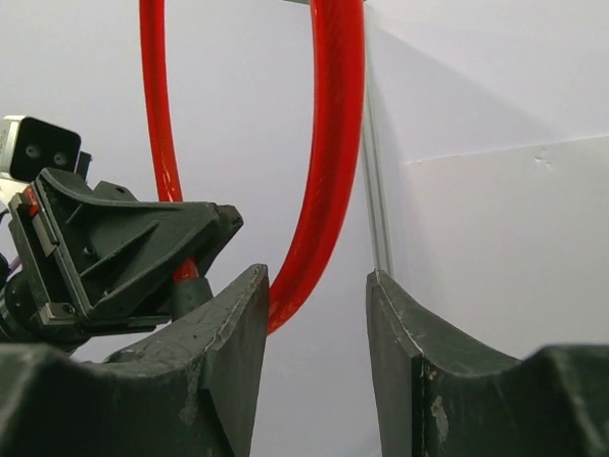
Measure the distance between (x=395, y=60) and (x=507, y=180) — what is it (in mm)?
332

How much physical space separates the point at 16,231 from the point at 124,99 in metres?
0.487

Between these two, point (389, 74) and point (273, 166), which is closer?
point (273, 166)

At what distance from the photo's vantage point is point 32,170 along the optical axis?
28.7 cm

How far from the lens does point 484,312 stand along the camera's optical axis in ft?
2.572

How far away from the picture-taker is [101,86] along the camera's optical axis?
0.665 metres

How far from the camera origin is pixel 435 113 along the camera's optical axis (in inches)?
31.75

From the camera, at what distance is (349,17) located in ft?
0.336

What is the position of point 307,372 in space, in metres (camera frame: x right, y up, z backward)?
(0.006, -0.283, -0.869)

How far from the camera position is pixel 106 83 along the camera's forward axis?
66.8 centimetres

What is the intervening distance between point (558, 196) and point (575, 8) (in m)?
0.263

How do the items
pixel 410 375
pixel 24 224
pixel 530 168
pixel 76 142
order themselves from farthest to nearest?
pixel 530 168 > pixel 76 142 > pixel 24 224 > pixel 410 375

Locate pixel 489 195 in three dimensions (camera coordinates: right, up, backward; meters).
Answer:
(0.318, 0.056, -0.740)

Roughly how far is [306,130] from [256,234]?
22.8 cm

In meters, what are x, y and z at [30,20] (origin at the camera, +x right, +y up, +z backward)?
(-0.375, 0.284, -0.617)

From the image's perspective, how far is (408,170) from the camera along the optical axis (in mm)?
882

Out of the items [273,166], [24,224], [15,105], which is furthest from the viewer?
[273,166]

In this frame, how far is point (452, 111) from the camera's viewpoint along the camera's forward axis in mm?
776

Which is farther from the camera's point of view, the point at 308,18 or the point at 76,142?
the point at 308,18

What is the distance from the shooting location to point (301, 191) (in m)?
0.858

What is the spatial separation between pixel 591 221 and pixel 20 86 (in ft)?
2.680

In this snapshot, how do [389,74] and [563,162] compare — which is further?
[389,74]

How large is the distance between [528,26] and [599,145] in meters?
0.211
